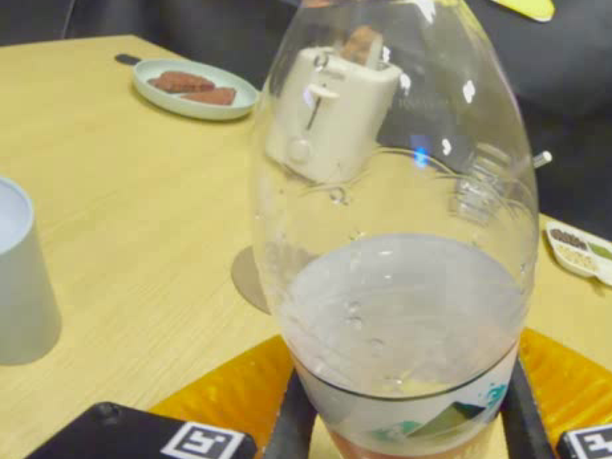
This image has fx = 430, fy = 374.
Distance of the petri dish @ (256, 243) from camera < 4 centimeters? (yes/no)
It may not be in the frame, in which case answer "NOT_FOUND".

NOT_FOUND

